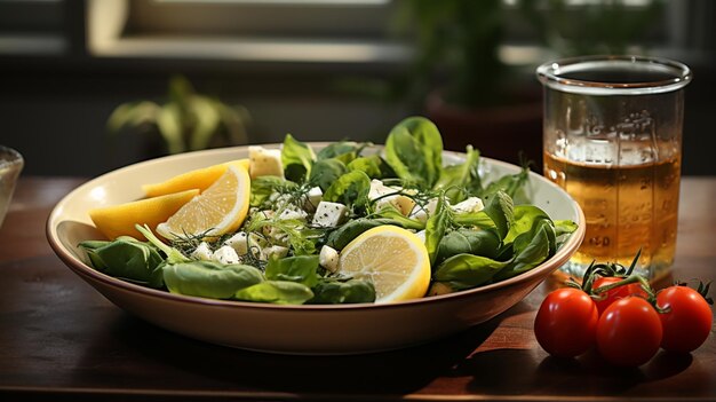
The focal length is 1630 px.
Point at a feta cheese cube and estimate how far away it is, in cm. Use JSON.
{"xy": [396, 203], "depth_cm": 86.9}
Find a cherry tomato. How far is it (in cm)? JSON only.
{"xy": [629, 332], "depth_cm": 76.6}
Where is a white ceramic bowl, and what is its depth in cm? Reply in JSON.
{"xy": [294, 318], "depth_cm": 75.1}
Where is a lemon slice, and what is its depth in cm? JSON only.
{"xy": [138, 214], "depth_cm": 89.1}
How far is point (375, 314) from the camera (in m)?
0.749
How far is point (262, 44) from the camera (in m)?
1.845
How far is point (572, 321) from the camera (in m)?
0.779
